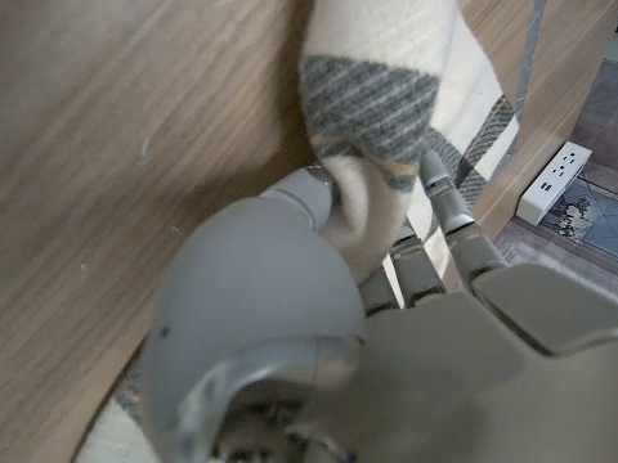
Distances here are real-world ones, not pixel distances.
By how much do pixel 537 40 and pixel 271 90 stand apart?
23.3cm

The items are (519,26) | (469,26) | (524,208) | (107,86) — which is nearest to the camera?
(107,86)

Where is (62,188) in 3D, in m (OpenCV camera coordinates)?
(-0.070, -0.011, 0.092)

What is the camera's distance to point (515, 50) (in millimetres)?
196

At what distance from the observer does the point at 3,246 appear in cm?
9.2

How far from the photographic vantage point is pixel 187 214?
11.7 centimetres

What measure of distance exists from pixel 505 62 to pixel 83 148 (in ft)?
0.822

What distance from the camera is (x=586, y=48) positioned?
274mm

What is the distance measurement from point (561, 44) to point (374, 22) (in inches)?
10.93

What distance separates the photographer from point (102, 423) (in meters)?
0.137

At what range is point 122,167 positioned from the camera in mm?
98

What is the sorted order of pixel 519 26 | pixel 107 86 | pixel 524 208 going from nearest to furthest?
pixel 107 86 → pixel 519 26 → pixel 524 208

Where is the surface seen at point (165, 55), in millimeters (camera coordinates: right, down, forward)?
(-41, -47, 90)

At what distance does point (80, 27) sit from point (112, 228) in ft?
0.175

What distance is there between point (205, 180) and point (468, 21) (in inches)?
6.36

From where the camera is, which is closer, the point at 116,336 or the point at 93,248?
the point at 93,248

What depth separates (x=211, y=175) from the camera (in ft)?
0.378

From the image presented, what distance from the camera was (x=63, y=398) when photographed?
0.417ft

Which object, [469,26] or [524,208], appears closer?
[469,26]

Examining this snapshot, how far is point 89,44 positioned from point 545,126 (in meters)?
0.421

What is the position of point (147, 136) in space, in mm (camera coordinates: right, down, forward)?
(-50, -27, 97)

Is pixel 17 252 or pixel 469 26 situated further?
pixel 469 26

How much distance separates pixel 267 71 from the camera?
0.351ft
